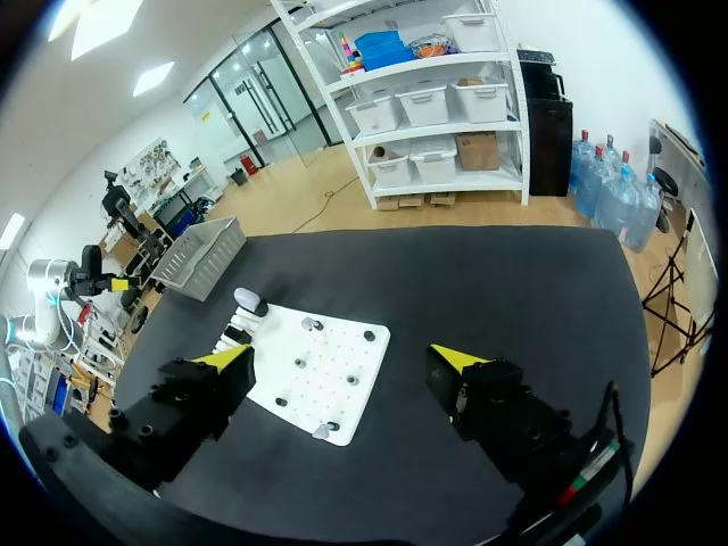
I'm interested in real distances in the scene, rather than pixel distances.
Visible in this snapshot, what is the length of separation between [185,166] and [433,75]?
4.443 m

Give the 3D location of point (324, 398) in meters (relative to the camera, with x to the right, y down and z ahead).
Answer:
(-0.030, 0.161, 0.258)

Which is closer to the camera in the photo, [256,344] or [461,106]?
[256,344]

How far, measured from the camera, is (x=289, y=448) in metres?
0.227

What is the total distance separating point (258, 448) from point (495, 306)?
1.182 ft

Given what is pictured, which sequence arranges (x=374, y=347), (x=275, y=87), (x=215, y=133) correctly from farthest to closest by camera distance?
(x=215, y=133)
(x=275, y=87)
(x=374, y=347)

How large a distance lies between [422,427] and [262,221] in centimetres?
264.9

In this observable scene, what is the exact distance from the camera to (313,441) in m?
0.227

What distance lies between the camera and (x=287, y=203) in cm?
259.1

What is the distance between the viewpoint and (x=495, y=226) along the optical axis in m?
0.337

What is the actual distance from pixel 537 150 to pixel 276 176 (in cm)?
339.6

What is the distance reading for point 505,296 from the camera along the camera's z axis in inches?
10.21

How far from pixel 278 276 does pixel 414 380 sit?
0.325 meters

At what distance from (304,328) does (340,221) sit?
1664 mm

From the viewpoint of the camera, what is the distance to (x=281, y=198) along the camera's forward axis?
2.764 metres

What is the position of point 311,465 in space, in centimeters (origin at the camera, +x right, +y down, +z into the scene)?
(-4.5, 23.4, 20.5)

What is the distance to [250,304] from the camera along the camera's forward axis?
35.7 centimetres

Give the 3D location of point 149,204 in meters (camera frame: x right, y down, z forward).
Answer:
(-3.447, -1.058, 2.985)

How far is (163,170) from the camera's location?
3.137 meters

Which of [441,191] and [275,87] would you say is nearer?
[441,191]

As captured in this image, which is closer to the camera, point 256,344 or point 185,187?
point 256,344

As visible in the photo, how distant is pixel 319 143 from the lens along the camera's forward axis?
11.705 feet

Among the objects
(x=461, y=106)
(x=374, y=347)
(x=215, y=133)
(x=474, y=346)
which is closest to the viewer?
(x=474, y=346)
